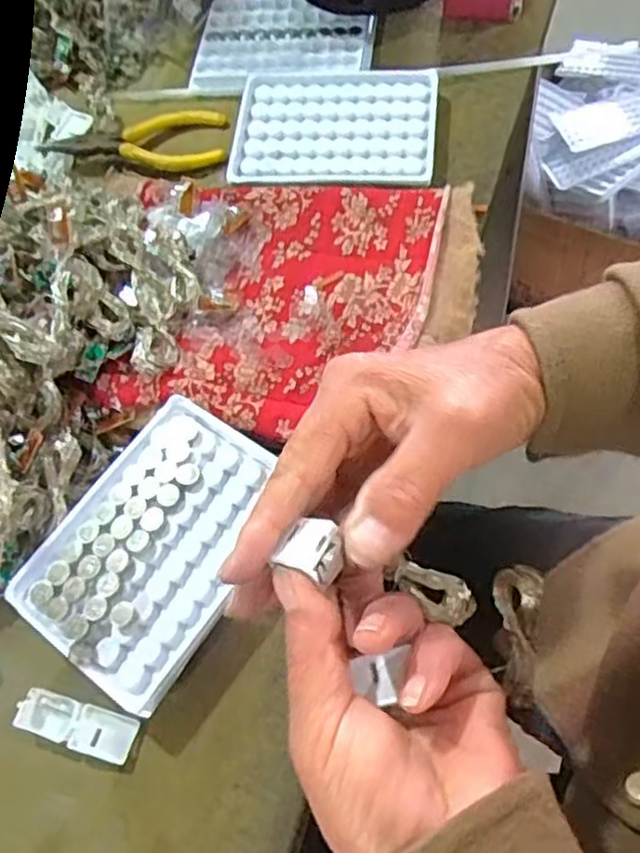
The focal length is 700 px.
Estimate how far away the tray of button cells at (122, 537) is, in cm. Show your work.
Edge pixels: (256, 444), (69, 661)
Actual span parallel to the image plane: about 14.1 cm
Span in the image = sqrt((256 - 69)^2 + (661 - 444)^2) = 286 px
Depth = focal length * actual span / span in the image = 700 * 14.1 / 286 = 34.5 cm
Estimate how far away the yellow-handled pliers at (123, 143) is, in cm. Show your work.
Edge pixels: (38, 150), (225, 150)
Actual span parallel to the image plane: about 12.8 cm
Span in the image = 225 - 38 = 187 px
Depth = focal length * actual span / span in the image = 700 * 12.8 / 187 = 47.9 cm
